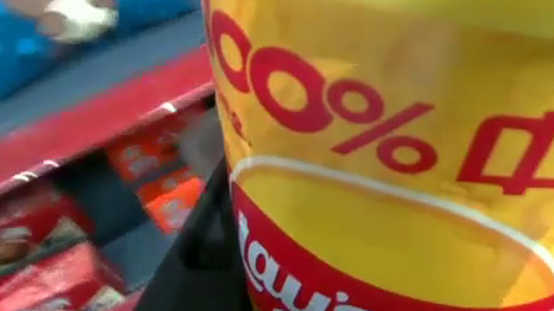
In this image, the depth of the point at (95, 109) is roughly 45.3 centimeters.
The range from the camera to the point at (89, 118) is 45.3 centimeters.
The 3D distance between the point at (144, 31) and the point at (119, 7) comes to 3.6 centimeters.
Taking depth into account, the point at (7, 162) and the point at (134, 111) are 11.1 centimeters apart.
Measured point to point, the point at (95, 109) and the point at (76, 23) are 7.6 centimeters apart.
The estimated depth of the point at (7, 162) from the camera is 44.2 centimeters.
